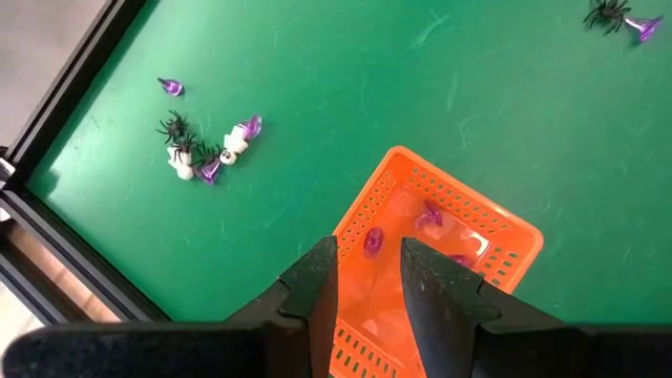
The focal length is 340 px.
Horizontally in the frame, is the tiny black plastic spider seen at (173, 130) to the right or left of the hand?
left
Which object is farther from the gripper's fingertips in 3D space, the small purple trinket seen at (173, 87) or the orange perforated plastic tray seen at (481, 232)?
the small purple trinket
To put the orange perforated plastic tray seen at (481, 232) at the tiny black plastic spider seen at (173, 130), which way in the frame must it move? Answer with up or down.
up
